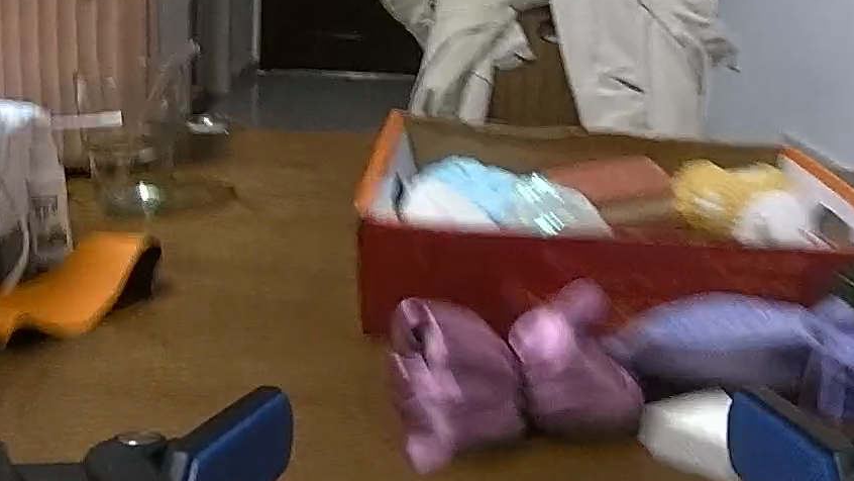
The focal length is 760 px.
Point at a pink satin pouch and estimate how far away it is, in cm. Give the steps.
Position in the image: (507, 380)
Edge pixels: (435, 302), (471, 452)
Size in the image = sqrt((471 - 435)**2 + (452 - 302)**2) = 154 px
Physical size ~ 6.6 cm
Distance from the camera = focal length * physical size / size in the image = 760 * 6.6 / 154 = 32.6 cm
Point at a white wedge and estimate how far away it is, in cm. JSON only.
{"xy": [688, 425], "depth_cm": 31.5}
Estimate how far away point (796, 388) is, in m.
0.350
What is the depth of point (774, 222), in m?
0.509
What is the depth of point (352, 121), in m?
3.734
